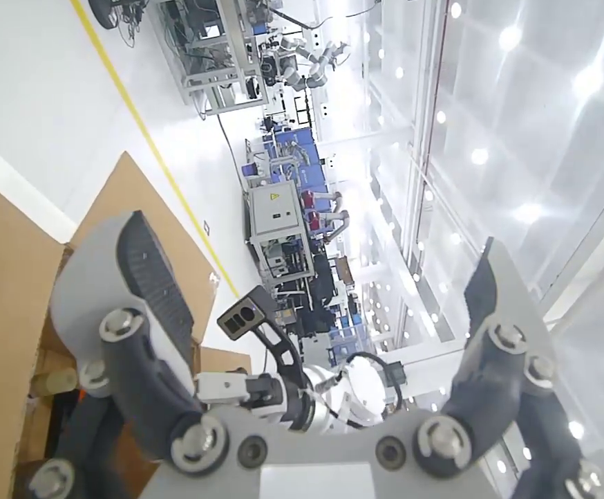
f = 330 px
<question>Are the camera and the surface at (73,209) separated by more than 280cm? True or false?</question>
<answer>false</answer>
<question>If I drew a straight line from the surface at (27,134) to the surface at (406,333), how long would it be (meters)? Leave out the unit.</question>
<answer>7.244</answer>
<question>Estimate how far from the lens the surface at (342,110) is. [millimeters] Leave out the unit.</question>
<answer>6572</answer>
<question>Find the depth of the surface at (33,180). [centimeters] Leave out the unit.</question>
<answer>129.3</answer>
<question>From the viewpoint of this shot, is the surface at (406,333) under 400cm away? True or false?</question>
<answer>false</answer>
